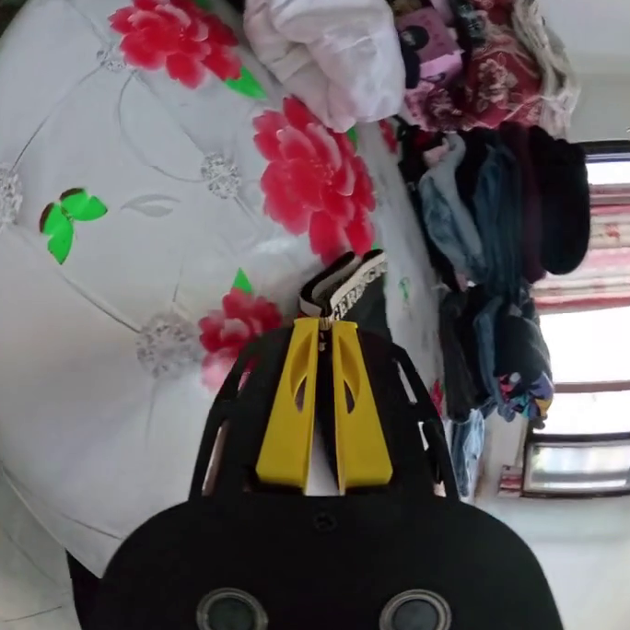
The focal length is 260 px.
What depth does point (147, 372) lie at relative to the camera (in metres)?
0.14

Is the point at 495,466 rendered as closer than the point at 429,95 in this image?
No

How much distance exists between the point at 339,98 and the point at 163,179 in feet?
0.71

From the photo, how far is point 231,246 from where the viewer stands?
193 millimetres

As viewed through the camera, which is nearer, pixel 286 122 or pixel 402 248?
pixel 286 122

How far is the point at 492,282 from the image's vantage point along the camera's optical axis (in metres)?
0.60

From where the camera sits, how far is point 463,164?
477 millimetres

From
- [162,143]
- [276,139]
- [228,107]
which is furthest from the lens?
[276,139]

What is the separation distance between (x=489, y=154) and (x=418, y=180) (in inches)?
6.65

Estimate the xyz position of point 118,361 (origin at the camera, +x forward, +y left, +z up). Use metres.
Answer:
(0.123, 0.113, -0.026)

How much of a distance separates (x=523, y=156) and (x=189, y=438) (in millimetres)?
681

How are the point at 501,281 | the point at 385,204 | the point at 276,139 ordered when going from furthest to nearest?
the point at 501,281 → the point at 385,204 → the point at 276,139

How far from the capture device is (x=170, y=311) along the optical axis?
0.499ft

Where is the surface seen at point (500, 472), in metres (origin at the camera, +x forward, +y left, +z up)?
(2.097, -2.057, -1.769)

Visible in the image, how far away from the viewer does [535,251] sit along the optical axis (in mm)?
455

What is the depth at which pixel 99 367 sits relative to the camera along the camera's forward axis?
114 millimetres

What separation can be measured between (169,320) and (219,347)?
0.04m

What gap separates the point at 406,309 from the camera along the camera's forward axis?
47.0cm

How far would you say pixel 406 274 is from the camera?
1.575ft

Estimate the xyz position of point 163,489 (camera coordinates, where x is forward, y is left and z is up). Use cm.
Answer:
(13.0, 10.1, -11.3)

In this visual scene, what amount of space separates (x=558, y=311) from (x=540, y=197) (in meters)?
1.59

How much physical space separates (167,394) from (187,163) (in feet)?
0.53

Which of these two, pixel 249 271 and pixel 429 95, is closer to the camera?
pixel 249 271
